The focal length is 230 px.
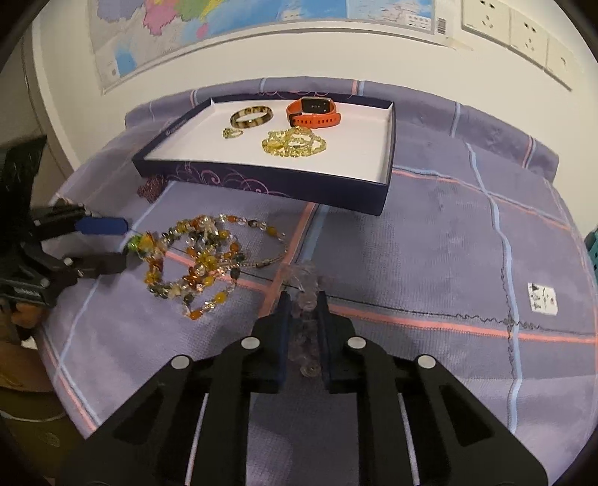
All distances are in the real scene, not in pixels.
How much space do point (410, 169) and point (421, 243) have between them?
95 mm

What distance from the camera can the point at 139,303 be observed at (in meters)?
0.136

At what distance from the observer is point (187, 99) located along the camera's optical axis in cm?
39.2

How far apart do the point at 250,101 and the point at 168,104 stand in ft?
0.930

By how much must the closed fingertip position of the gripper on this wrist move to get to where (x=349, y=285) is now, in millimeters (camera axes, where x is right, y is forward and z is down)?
(28, 8, -9)

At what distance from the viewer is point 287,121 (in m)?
0.277

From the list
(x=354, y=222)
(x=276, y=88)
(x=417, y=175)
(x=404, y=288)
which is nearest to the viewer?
(x=404, y=288)

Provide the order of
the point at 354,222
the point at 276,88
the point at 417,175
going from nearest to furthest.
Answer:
1. the point at 354,222
2. the point at 417,175
3. the point at 276,88

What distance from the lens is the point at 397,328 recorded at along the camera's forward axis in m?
0.116

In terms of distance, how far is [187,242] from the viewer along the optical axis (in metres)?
0.169

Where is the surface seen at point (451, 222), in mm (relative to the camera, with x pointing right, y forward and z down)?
(124, 160, -15)

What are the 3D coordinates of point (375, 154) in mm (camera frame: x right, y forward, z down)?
(78, 221, -91)

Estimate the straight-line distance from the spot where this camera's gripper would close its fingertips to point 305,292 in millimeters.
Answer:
7

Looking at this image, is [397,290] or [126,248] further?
[126,248]

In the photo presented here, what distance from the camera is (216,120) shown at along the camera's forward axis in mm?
313

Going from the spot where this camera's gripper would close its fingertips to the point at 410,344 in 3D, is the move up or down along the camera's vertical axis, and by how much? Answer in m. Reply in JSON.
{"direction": "down", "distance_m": 0.022}

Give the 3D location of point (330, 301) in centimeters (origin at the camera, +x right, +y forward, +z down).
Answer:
(1.7, 13.2, 3.6)

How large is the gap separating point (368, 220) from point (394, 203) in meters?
0.032

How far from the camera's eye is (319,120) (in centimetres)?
24.9

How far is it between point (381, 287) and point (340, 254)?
0.117 ft

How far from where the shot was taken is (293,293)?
5.39 inches

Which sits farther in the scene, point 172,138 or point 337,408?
point 172,138

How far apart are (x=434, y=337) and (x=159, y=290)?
0.597 feet

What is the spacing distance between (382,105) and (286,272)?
256 millimetres

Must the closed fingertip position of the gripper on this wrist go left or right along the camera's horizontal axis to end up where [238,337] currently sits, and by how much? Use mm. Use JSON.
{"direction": "left", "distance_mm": 38}

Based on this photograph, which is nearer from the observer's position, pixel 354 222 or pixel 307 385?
pixel 307 385

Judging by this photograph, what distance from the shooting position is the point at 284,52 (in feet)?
0.980
